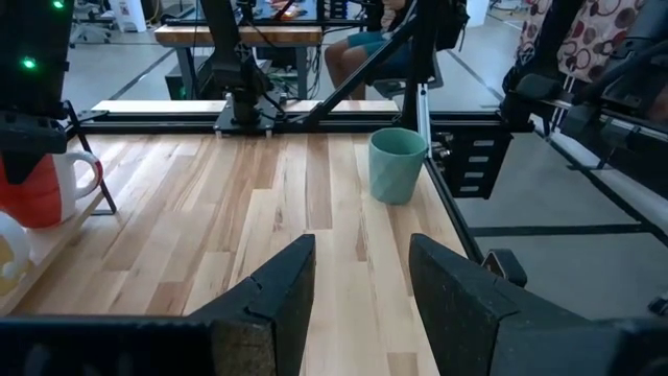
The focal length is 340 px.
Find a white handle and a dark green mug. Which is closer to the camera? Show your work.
White handle: at (77, 156), depth ≈ 42.5 cm
Dark green mug: at (398, 145), depth ≈ 56.0 cm
Comparison: 42.5 < 56.0
Answer: white handle
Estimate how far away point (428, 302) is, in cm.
9.0
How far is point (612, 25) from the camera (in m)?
2.068
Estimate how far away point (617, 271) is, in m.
1.570
